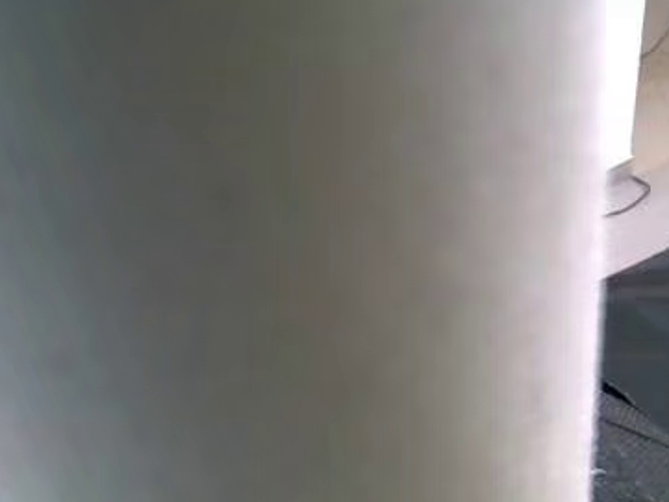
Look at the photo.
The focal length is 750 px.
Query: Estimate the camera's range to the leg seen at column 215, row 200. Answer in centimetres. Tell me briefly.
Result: Roughly 4.1 cm.
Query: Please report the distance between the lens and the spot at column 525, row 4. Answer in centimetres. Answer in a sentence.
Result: The spot at column 525, row 4 sits about 4.4 cm away.
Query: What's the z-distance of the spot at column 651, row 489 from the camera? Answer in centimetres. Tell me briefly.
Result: Looks like 7.1 cm.
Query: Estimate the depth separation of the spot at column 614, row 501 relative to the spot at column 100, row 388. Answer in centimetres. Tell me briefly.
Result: Around 2.5 cm deeper.
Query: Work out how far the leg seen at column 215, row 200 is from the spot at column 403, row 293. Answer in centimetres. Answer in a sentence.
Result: That's roughly 1.3 cm.
